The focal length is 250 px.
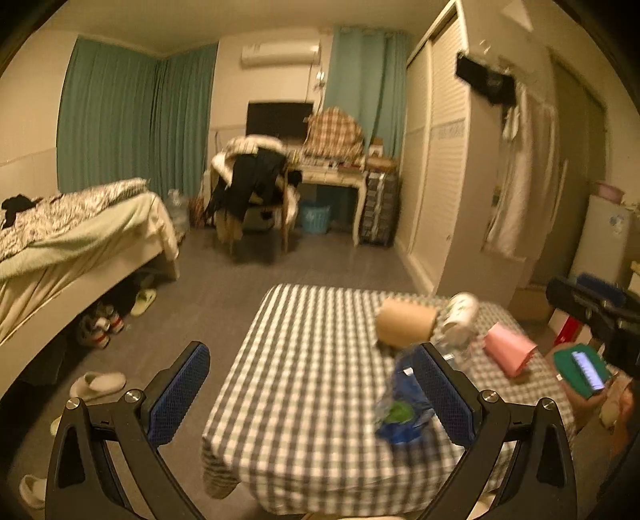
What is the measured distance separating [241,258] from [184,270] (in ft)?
1.54

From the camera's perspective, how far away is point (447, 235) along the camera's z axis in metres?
1.25

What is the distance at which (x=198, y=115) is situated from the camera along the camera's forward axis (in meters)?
2.43

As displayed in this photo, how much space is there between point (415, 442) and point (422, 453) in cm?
1.9

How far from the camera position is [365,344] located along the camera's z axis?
0.39 m

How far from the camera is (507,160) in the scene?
894 millimetres

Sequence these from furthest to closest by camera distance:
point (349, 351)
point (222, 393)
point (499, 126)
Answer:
point (499, 126) > point (349, 351) > point (222, 393)

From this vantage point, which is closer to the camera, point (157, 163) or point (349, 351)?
point (349, 351)

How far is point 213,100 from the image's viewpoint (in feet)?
7.63

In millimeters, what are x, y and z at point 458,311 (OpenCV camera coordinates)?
(264, 67, 384)

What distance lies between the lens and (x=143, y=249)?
1132 millimetres

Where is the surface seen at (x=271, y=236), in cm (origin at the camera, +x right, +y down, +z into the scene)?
(-41.0, -37.5, 242.1)

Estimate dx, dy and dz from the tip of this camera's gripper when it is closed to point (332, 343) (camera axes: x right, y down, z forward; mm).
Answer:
(33, 78, 256)

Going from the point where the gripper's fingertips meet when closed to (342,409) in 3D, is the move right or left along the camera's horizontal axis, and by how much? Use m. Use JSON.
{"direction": "right", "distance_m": 0.038}

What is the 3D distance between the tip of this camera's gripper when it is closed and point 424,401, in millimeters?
148

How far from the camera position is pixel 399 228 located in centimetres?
231.0

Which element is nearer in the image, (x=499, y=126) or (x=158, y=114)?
(x=499, y=126)

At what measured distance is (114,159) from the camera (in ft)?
6.57

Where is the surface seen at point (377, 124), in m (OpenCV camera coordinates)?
(0.706, -1.607, 2.229)

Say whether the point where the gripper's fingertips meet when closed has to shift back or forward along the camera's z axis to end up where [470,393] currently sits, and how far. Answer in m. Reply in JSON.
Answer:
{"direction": "back", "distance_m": 0.064}

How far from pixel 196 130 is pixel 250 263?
2.15 meters

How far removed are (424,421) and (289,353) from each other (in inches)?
8.69

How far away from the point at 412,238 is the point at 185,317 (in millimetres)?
1775

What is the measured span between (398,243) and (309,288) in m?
1.97

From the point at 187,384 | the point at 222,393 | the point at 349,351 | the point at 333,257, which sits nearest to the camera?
the point at 187,384

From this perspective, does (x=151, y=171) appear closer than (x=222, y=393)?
No

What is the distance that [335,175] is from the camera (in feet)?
6.99
